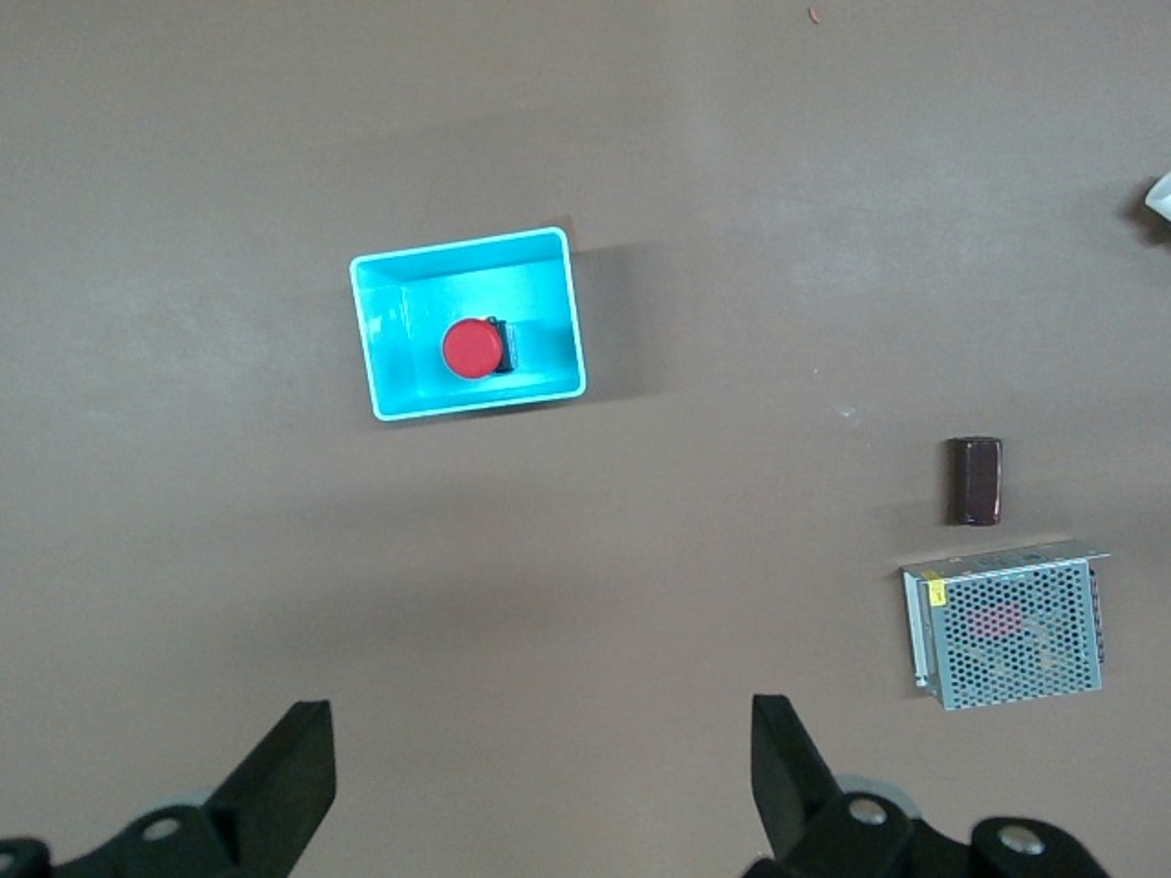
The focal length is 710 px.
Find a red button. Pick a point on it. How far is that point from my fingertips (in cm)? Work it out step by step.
Where the fingertips would meet: pixel (546, 714), depth: about 16.4 cm
Red button: pixel (472, 348), depth: about 45.4 cm
Ahead = object depth - fingertip depth = 45.4 - 16.4 = 29.0 cm
Right of the fingertips: about -6.5 cm
Down from the fingertips: about -12.5 cm
Distance = sqrt(ahead^2 + right^2 + down^2) = sqrt(29.0^2 + (-6.5)^2 + (-12.5)^2) = 32.2 cm
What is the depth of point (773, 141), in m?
0.503
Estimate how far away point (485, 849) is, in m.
0.591
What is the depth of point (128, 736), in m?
0.601
